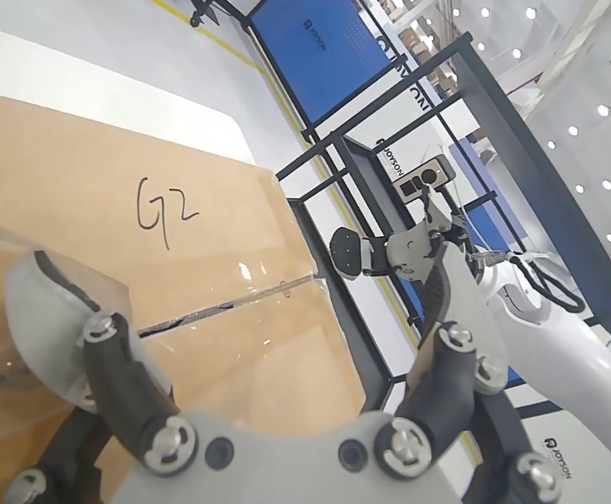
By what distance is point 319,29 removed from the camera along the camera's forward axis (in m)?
2.933

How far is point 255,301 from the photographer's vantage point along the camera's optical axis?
0.211 metres

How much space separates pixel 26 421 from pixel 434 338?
0.414 ft

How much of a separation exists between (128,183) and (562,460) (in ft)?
11.291

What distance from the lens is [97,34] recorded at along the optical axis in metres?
1.365

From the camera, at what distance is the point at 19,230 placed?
108mm

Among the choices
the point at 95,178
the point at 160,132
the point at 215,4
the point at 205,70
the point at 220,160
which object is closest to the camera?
the point at 95,178

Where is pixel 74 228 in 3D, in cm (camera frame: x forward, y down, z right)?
(12.7, -1.0, -9.9)

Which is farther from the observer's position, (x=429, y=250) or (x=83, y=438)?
(x=429, y=250)

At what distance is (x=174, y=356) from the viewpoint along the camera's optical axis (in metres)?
0.143

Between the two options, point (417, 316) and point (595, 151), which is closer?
point (417, 316)

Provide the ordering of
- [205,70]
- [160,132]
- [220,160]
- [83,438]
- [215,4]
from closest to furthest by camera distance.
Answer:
[83,438] < [220,160] < [160,132] < [205,70] < [215,4]

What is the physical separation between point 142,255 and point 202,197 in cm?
7.3

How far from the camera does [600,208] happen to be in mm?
4867

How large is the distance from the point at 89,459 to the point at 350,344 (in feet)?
3.472

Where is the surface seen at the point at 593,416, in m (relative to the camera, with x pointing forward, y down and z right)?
(0.349, 0.184, 0.321)

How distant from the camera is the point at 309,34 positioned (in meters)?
2.987

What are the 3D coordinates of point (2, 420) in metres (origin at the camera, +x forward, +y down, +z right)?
(0.085, 0.051, -0.091)

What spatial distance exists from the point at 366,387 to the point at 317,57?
10.108ft

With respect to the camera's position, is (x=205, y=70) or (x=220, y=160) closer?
(x=220, y=160)

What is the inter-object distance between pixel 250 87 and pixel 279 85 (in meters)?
0.746

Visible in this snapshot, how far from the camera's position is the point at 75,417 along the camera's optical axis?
8.0cm

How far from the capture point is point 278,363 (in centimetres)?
20.5
